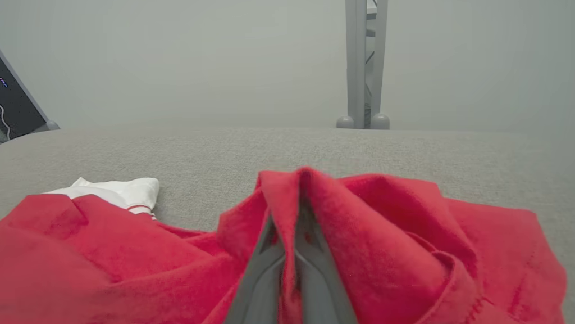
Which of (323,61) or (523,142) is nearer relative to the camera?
(523,142)

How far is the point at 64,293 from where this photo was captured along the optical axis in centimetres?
12.5

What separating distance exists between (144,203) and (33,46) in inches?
34.46

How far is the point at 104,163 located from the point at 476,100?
0.62 metres

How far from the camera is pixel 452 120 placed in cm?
56.3

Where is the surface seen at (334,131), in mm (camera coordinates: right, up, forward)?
(55, 36, 333)

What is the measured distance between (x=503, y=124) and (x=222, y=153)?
0.55m

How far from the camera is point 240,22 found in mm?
573

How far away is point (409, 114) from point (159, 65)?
1.919ft

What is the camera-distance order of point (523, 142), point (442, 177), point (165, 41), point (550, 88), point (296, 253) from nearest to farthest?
1. point (296, 253)
2. point (442, 177)
3. point (523, 142)
4. point (550, 88)
5. point (165, 41)

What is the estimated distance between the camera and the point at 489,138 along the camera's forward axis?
276 mm

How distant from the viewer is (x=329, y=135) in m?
0.32

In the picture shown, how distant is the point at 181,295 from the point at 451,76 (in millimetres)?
573

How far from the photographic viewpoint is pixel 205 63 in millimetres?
646

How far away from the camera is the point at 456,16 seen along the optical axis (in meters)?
0.47

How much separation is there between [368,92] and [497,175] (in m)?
0.40

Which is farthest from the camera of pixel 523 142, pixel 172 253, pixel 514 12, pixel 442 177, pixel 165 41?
pixel 165 41

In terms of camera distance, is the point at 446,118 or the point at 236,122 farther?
the point at 236,122

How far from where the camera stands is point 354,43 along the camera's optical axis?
536mm

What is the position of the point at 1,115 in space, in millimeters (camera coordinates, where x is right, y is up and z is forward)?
(-1393, 229, 1315)

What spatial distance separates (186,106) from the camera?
2.396ft

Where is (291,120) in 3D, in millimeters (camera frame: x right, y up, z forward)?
(8, 96, 664)

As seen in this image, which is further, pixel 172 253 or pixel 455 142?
pixel 455 142
